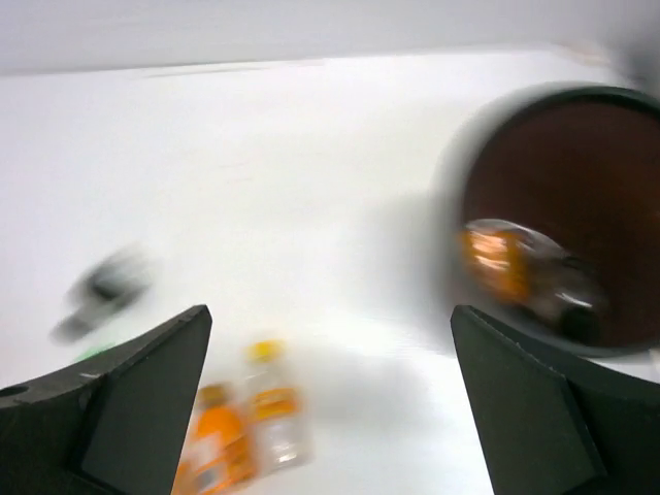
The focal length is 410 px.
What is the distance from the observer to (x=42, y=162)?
641 millimetres

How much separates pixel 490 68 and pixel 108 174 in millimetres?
590

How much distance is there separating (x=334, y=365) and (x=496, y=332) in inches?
16.17

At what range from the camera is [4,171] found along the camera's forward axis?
0.645 metres

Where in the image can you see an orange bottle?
(506, 259)

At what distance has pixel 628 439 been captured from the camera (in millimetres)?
60

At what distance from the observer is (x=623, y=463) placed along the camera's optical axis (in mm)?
62

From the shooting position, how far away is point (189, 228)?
576 millimetres

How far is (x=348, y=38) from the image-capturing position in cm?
58.9

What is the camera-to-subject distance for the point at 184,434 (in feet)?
0.405

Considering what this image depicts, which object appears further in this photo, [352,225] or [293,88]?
[293,88]

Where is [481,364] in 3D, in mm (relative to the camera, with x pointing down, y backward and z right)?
(34, -120, 43)

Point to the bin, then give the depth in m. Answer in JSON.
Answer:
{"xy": [578, 112], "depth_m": 0.310}

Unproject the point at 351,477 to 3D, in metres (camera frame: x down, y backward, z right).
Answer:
(0.263, -0.465, 0.019)

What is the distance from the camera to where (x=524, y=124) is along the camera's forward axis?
1.049 ft

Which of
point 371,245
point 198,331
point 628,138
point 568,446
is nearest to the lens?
point 568,446

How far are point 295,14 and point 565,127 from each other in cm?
39.9

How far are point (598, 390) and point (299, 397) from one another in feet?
1.518

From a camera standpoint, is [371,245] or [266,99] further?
[266,99]
